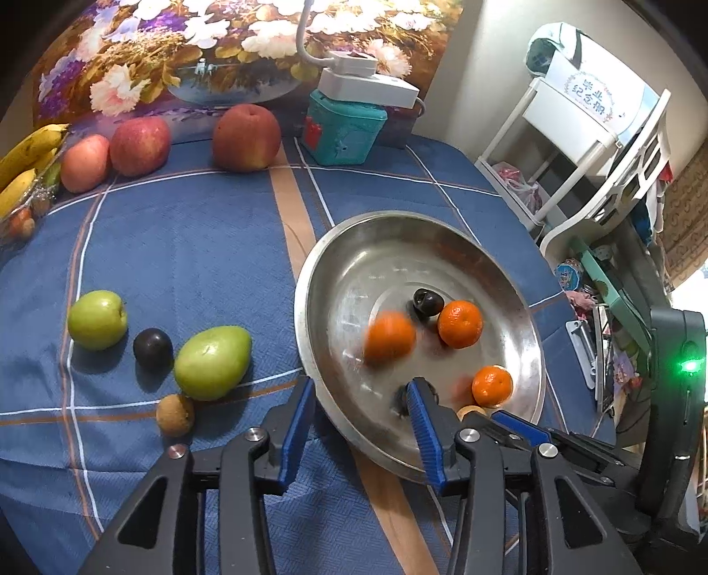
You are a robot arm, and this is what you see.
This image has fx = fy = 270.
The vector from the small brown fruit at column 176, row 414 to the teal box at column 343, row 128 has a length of 30.0 cm.
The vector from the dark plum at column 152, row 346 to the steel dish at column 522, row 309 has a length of 31.5 cm.
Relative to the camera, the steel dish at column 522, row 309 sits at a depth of 24.3 cm.
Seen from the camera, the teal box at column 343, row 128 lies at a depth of 24.8 cm.
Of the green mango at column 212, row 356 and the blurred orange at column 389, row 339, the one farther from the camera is the blurred orange.
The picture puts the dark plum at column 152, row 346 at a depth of 12.7 cm.
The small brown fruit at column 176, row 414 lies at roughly 11.8 cm from the camera.
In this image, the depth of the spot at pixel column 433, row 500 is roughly 15.5 cm.
